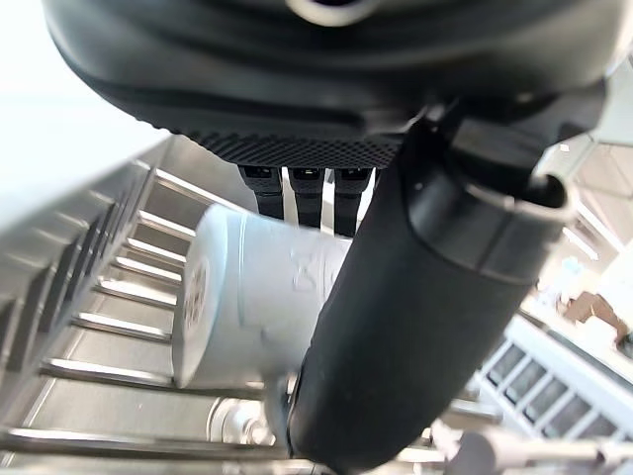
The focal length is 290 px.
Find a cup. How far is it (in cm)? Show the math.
Position in the image: (242, 296)
Edge pixels: (233, 386), (276, 221)
Span in the image = sqrt((276 - 233)**2 + (386 - 221)**2) = 171 px
Actual span ~ 5.5 cm
Depth = focal length * actual span / span in the image = 290 * 5.5 / 171 = 9.3 cm
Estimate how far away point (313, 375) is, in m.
0.069
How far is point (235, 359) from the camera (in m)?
0.090
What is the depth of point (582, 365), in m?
0.235
